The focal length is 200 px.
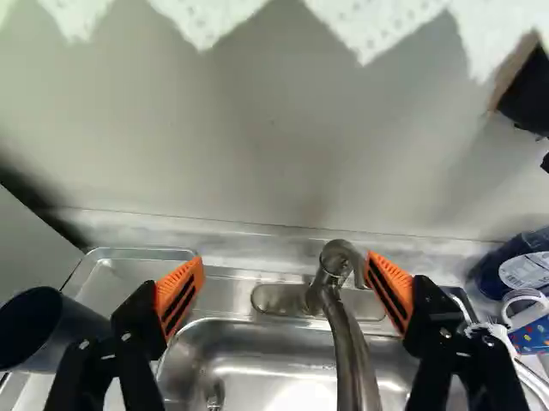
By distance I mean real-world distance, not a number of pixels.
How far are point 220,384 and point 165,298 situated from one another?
480 mm

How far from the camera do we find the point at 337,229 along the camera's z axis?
1.324ft

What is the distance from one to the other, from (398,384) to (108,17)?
79.0cm

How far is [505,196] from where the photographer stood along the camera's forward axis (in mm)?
317

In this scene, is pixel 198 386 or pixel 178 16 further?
pixel 198 386

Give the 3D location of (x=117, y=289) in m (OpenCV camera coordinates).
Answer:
(-0.331, 0.151, 0.407)

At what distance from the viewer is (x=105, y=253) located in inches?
17.11

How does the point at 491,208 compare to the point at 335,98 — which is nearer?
the point at 335,98

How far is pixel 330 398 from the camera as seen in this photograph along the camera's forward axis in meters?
0.46

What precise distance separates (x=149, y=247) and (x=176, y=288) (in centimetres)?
36.7

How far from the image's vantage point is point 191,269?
16.0cm

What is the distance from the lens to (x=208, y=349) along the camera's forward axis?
0.45 meters

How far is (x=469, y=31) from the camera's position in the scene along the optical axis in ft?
0.58

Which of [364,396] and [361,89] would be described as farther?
[361,89]

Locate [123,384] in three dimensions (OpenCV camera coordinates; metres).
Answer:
(-0.067, 0.071, 0.084)

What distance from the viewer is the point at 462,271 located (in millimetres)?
428

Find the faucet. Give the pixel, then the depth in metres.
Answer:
[349,355], 0.180 metres

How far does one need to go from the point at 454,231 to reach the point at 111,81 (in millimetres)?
575
